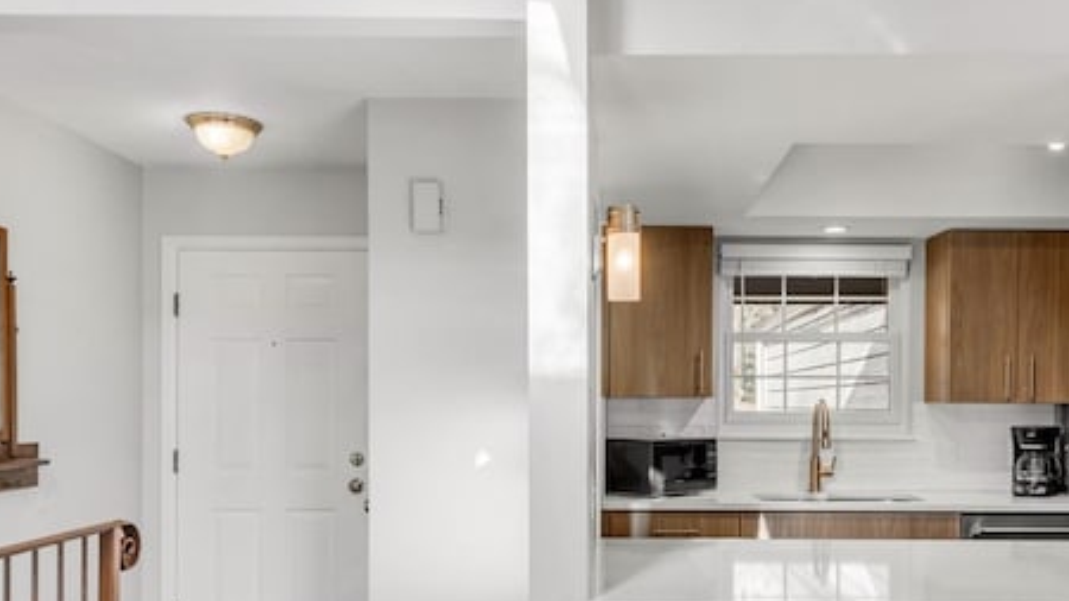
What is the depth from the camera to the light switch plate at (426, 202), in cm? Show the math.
Edges: (425, 177), (428, 234)
Real size across the view ≈ 20.7 cm
Apparent size = sqrt((428 - 425)^2 + (234 - 177)^2) = 57 px
Focal length ≈ 930 px
Distance = focal length * real size / apparent size = 930 * 20.7 / 57 = 337.7 cm
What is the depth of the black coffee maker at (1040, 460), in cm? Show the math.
Edges: (1037, 425), (1037, 496)
Real size across the view ≈ 33.9 cm
Apparent size = 496 - 425 = 71 px
Distance = focal length * real size / apparent size = 930 * 33.9 / 71 = 444.0 cm
